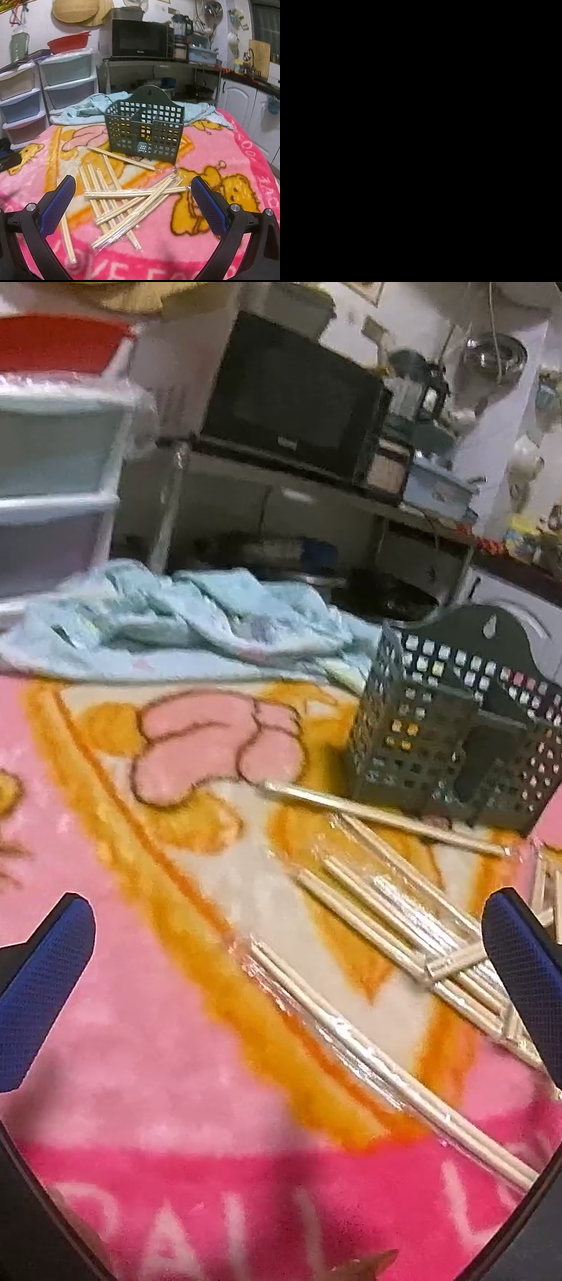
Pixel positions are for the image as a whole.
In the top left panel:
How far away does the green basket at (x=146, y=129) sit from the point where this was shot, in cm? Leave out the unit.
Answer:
30.6
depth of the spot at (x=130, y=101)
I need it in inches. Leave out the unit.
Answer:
14.0
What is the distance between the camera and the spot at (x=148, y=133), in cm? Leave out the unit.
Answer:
31.1
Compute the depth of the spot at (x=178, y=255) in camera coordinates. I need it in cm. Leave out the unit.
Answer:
15.4
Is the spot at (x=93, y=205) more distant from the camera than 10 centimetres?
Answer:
Yes
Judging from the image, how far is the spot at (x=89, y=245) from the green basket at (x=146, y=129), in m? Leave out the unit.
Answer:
0.250
